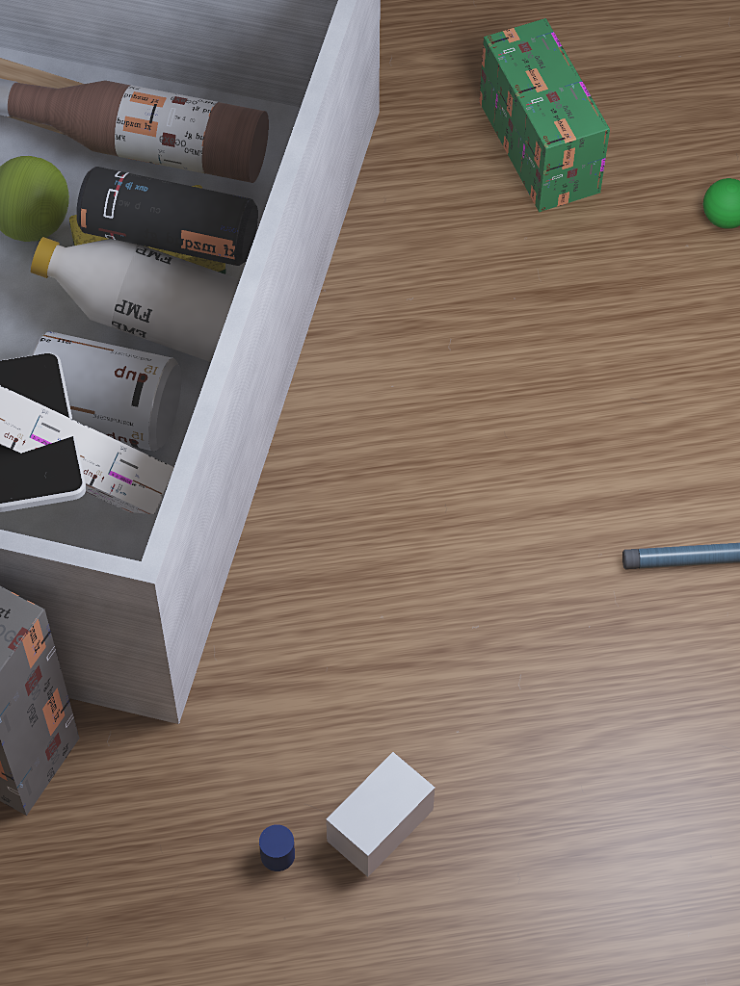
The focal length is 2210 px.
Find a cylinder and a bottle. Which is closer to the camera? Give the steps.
Cylinder: pixel (277, 847), depth ≈ 154.7 cm
Bottle: pixel (147, 125), depth ≈ 180.9 cm
Compare the depths: 154.7 < 180.9
Closer: cylinder
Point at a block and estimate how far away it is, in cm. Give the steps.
Location: (380, 814)
Edges: (341, 853), (419, 774)
Span in pixels = √((419 − 341)² + (853 − 774)²) = 111 px
Real span ≈ 7.9 cm
Depth = focal length × real span / span in pixels = 2210 × 7.9 / 111 = 157.3 cm
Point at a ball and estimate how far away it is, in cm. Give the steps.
Location: (723, 203)
Edges: (721, 179), (721, 227)
Span in pixels = 227 − 179 = 48 px
Real span ≈ 4.0 cm
Depth = focal length × real span / span in pixels = 2210 × 4.0 / 48 = 184.2 cm
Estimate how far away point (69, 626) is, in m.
1.53
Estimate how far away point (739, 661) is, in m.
1.65
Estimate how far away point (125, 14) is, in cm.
187.3
